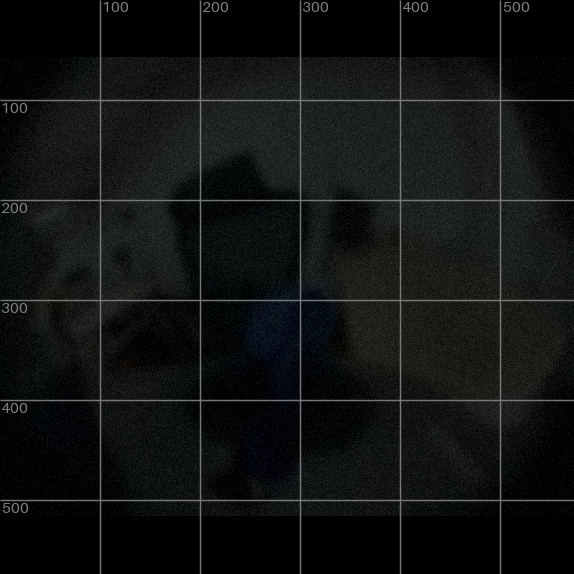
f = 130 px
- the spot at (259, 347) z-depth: 94 mm
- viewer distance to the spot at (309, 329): 109 mm
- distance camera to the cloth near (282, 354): 96 mm
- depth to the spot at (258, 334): 100 mm
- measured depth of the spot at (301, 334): 104 mm
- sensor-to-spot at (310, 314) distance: 113 mm
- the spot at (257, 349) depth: 94 mm
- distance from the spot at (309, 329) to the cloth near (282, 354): 30 mm
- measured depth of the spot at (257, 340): 97 mm
